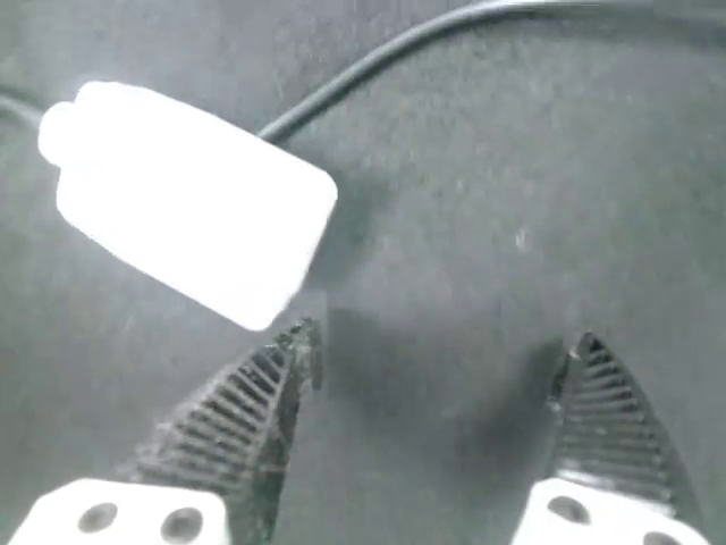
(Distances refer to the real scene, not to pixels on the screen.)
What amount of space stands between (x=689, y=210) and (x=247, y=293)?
10.5cm

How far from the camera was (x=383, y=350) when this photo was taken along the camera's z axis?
5.33 inches

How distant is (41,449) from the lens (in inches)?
5.69

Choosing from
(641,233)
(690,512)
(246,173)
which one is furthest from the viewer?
(641,233)

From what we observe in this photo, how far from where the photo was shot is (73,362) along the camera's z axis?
13.6cm

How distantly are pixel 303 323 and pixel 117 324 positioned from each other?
2.04 inches

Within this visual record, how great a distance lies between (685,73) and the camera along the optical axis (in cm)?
11.3

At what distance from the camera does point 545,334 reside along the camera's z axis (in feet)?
0.44

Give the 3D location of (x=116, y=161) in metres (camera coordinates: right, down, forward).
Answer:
(-0.047, -0.020, 0.102)

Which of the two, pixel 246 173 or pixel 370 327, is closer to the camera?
pixel 246 173

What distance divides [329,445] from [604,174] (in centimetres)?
10.0

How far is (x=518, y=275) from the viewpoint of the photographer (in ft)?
0.42

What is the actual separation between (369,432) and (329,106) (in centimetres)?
8.7

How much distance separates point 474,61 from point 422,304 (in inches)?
2.29

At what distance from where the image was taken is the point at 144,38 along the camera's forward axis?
0.11 m

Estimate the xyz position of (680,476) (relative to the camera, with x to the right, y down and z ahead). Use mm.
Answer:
(51, 33, 81)

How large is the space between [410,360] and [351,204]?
0.04 metres

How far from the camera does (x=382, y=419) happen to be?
14.2cm

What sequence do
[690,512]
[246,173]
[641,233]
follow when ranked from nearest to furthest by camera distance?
[690,512], [246,173], [641,233]

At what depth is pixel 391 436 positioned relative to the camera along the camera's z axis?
14.4 centimetres

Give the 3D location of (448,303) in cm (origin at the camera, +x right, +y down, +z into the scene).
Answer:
(2.3, 1.0, 13.1)
